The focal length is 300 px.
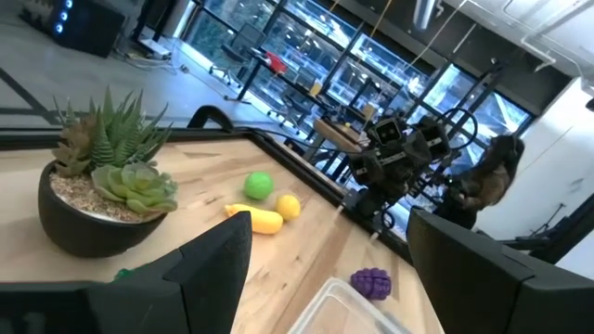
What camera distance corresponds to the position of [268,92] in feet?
15.792

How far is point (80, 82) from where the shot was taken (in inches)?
96.96

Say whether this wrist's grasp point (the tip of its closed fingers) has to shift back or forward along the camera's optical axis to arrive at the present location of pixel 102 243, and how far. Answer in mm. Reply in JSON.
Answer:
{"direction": "forward", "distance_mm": 134}

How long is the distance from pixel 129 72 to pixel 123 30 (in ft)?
1.956

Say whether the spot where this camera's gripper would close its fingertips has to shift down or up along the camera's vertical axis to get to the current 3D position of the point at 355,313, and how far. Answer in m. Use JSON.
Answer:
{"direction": "down", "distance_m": 0.140}

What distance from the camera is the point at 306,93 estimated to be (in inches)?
183.21

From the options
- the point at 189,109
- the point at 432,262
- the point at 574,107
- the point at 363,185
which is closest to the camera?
the point at 432,262

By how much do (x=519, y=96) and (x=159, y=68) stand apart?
16.887 feet

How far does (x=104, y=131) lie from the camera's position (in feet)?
0.829

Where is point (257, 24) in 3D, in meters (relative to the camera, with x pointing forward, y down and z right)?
(4.746, -2.312, -0.669)

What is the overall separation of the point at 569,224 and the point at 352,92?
414.4cm

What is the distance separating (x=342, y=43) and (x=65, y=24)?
337.3 centimetres

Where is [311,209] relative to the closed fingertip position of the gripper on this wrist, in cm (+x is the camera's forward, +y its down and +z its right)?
(55.2, 6.6, 1.5)

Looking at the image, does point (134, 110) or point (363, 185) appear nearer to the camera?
point (134, 110)

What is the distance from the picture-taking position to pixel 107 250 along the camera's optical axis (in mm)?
252

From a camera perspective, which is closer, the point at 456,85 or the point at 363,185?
the point at 363,185

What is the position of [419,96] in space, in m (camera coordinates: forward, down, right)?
(4.473, -1.109, 1.782)

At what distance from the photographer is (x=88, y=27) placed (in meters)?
2.906

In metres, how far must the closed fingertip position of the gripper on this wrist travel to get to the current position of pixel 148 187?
0.209

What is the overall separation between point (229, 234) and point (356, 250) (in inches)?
22.53

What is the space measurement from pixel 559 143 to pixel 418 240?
210.51 inches

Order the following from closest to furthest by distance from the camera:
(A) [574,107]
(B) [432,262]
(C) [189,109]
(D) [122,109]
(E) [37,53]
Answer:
(B) [432,262] < (D) [122,109] < (E) [37,53] < (C) [189,109] < (A) [574,107]

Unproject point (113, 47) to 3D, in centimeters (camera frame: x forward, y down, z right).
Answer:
(338.6, -139.5, -211.7)

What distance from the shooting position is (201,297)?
0.066m

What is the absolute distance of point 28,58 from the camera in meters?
2.287

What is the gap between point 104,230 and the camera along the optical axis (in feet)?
0.770

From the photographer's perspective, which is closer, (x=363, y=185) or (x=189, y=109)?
(x=363, y=185)
